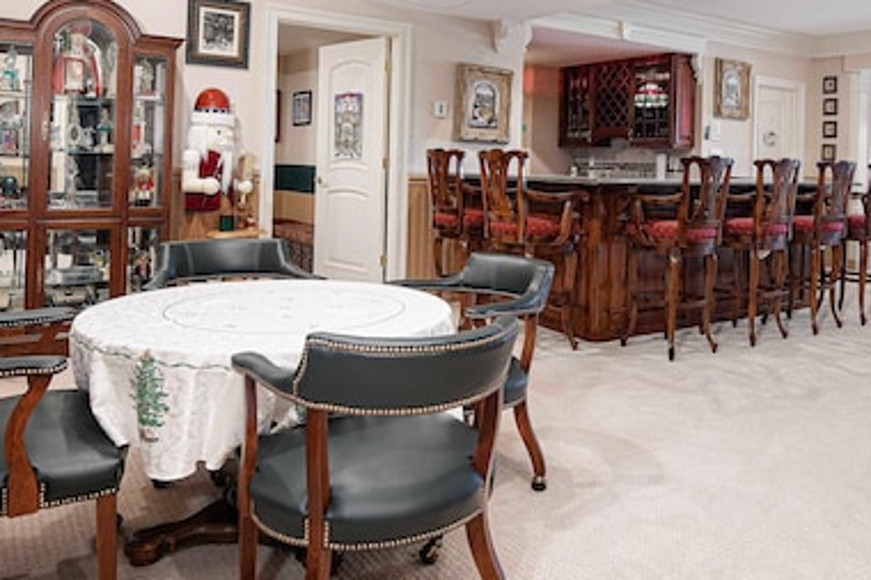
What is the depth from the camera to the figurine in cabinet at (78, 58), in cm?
398.2
